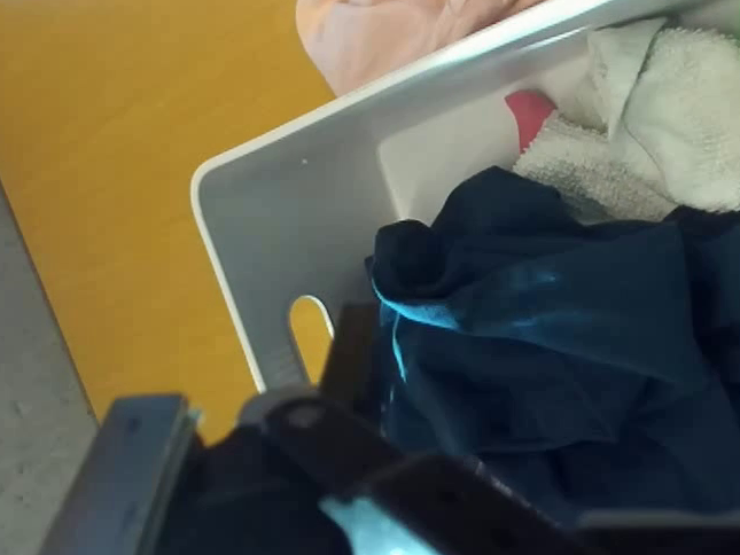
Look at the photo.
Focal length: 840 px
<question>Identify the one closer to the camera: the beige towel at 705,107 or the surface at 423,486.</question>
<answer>It looks like the surface at 423,486 is nearer.</answer>
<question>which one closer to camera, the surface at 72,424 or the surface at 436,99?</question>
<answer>The surface at 436,99 is in front.</answer>
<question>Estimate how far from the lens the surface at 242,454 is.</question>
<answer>I'd estimate 4.6 in.</answer>
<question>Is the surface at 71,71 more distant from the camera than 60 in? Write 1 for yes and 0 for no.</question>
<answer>0</answer>
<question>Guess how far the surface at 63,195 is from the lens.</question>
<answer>Looks like 34.7 in.</answer>
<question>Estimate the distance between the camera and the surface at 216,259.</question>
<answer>The surface at 216,259 sits about 19.6 in away.</answer>
